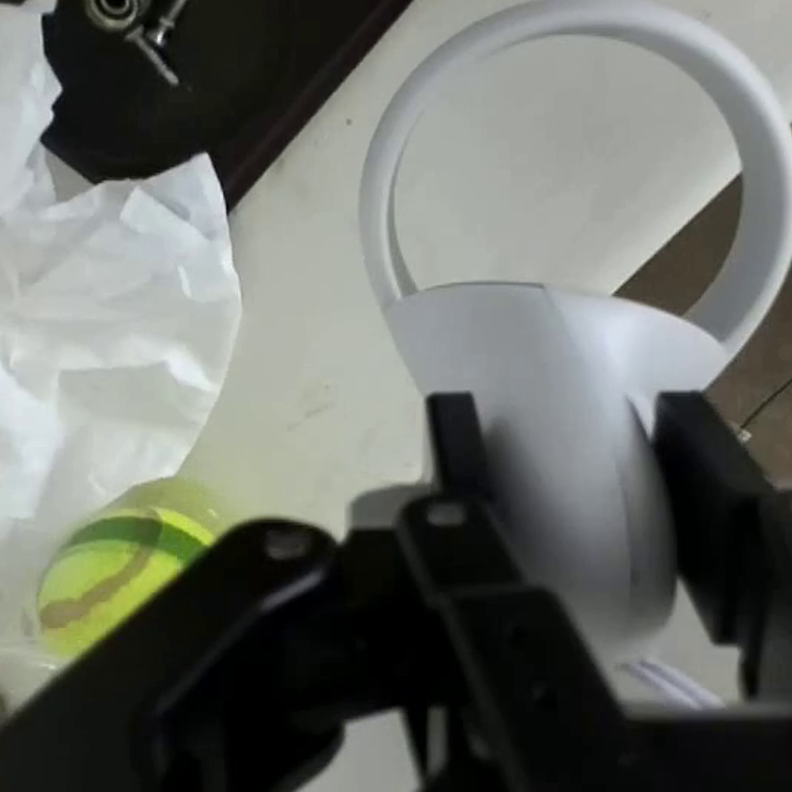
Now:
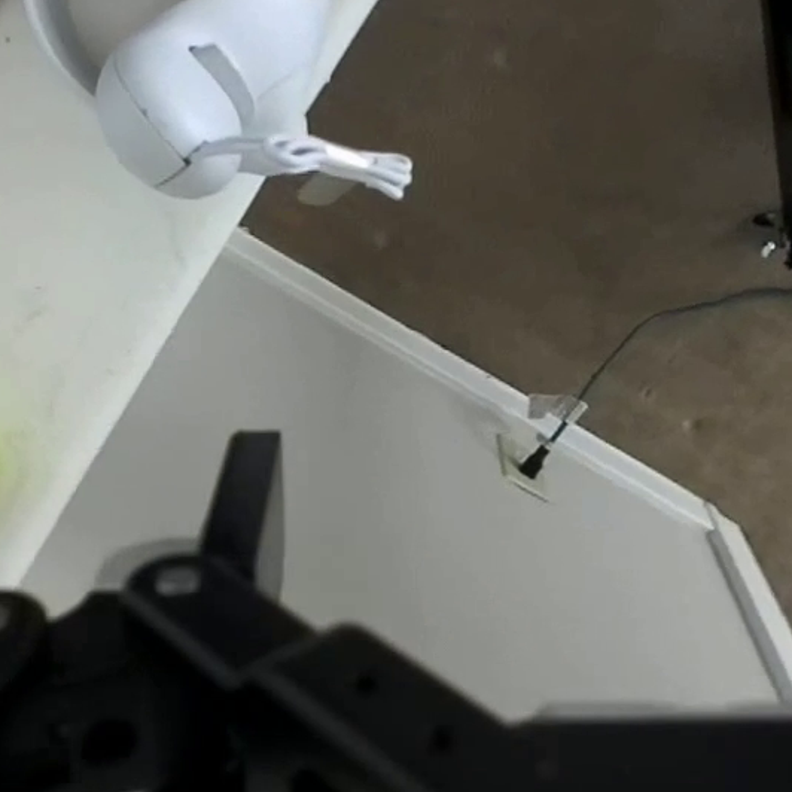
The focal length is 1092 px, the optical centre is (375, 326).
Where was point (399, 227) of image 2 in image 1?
hidden
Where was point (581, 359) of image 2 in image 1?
[747, 383]
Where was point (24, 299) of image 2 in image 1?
[305, 397]
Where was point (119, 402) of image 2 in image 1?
hidden
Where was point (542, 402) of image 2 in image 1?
hidden
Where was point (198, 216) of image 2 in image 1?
hidden
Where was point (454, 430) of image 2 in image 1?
hidden
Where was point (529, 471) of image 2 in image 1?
hidden
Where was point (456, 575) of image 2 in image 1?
hidden
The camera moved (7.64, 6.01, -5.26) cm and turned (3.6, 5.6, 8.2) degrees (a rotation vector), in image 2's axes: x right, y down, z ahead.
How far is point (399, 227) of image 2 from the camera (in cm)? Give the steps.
In image 1: hidden, so can't triangulate
Depth ≈ 163.6 cm
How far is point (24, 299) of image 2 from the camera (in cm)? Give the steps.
In image 1: (305, 397)
Lens distortion: small
With the camera's turn undone = (305, 397) rotated by (-3.6, -5.6, -8.2) degrees = (212, 484)
Disparity in x = 212 − 24 = 188 px
Pixels from centre = 212 − 375 = -163 px
Depth = (focal length × move right − pixels from centre × move ahead) ÷ disparity = (1092 × 7.64 − (-163) × (-5.26)) ÷ 188 = (8342.88 − 857.38) ÷ 188 = 7485.5 ÷ 188 = 39.8 cm
